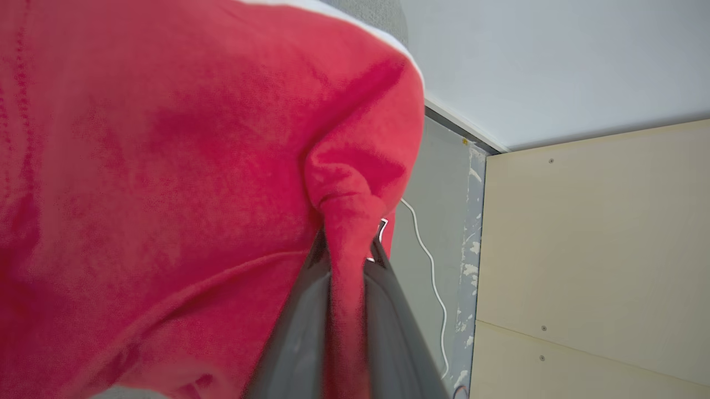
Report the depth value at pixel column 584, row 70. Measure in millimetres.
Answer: 514 mm
